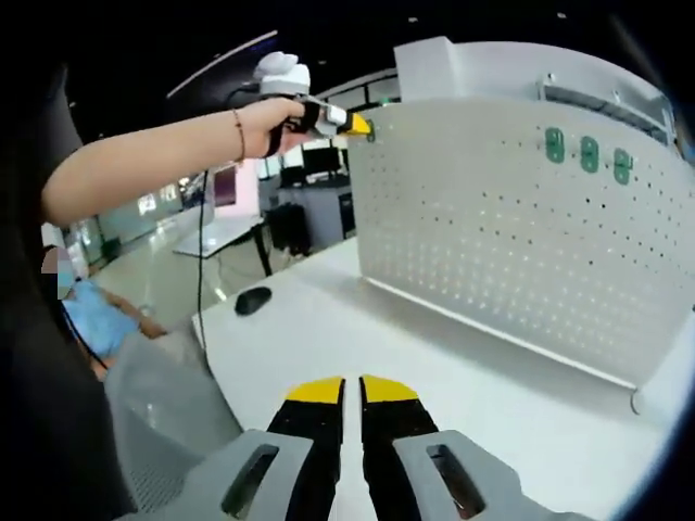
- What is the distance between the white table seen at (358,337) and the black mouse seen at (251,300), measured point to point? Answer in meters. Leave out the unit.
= 0.263
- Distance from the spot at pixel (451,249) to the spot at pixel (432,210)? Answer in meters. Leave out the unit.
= 0.071
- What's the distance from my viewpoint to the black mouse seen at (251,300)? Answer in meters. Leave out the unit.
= 0.486
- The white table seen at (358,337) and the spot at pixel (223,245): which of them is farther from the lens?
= spot at pixel (223,245)
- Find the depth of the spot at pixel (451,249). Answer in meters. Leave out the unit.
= 0.352
